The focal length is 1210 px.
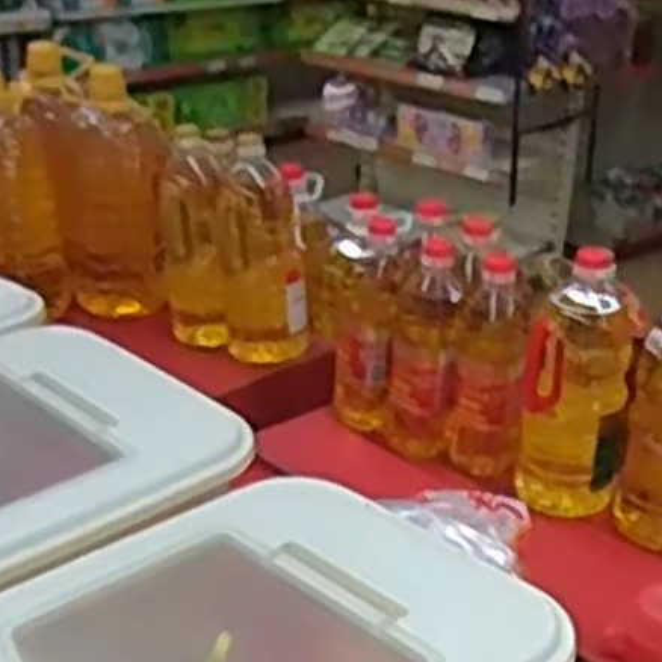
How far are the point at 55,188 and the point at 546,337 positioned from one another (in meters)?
0.78

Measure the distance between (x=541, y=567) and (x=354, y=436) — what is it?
1.271 feet

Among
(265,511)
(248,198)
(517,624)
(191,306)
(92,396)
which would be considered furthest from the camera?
(191,306)

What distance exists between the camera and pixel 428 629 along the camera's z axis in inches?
33.63

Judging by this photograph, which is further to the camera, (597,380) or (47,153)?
(47,153)

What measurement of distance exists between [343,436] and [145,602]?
622 millimetres

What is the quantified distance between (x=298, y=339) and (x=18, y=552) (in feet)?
2.50

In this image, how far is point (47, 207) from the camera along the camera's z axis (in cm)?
171.3

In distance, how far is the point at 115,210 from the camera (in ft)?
5.86

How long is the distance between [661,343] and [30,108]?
101.3cm

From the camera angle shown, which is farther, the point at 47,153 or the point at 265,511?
the point at 47,153

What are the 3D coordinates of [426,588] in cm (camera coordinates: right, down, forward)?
(7.3, 19.6, 90.3)

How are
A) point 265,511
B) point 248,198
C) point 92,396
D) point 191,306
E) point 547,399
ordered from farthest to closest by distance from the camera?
point 191,306 → point 248,198 → point 547,399 → point 92,396 → point 265,511

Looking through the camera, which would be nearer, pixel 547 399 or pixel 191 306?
pixel 547 399

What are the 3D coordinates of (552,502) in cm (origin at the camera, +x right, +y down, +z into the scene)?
(25.0, 19.2, 133.9)

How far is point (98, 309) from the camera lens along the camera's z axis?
188.7cm

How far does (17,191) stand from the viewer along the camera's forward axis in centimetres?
170.0

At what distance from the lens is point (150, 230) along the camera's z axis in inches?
71.80

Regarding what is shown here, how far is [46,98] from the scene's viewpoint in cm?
181.1

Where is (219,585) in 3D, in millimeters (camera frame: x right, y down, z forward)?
(-87, 198, 929)

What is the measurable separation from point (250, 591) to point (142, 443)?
23.2cm

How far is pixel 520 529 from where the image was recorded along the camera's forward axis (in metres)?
1.12

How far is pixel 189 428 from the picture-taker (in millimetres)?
1124
